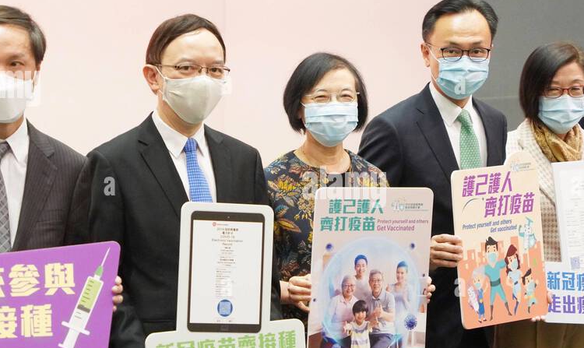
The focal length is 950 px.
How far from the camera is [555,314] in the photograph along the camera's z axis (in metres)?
3.11

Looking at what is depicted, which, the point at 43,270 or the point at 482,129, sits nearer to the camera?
the point at 43,270

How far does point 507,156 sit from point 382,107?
3.44 meters

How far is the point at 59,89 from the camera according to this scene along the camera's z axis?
20.3 ft

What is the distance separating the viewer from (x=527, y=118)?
3.35 meters

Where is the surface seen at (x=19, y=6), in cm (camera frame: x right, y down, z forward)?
(-166, -102, 599)

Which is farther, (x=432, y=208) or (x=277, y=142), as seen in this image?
(x=277, y=142)

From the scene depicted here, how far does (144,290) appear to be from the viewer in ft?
8.52

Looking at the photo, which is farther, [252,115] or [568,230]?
[252,115]

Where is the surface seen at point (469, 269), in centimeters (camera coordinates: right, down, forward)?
(57, 30, 300)

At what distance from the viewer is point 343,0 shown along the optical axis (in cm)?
643

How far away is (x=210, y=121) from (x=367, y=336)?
12.6ft

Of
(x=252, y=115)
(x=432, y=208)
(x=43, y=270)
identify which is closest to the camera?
(x=43, y=270)

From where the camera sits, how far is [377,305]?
9.22 ft

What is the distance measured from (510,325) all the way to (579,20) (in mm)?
3662

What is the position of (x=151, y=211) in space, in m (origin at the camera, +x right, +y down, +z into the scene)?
(-0.38, 0.10, 2.60)

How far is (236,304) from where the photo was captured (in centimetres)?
258

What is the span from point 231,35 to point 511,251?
12.1 ft

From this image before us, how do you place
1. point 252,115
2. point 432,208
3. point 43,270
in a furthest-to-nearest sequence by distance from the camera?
point 252,115, point 432,208, point 43,270

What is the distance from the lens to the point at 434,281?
3121 mm

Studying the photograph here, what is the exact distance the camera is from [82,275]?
2.49 m

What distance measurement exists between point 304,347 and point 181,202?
53cm

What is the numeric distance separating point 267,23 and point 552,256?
11.7ft
